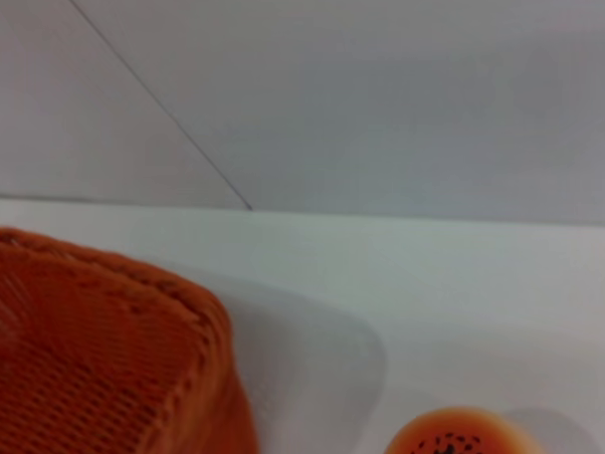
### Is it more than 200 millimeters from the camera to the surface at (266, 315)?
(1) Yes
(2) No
(1)

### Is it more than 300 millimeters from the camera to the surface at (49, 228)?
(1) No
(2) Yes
(2)

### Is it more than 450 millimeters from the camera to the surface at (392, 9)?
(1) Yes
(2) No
(2)

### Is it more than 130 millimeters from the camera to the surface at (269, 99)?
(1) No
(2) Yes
(2)

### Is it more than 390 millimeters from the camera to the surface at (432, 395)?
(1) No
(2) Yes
(1)

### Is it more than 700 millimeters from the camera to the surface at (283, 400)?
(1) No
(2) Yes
(1)

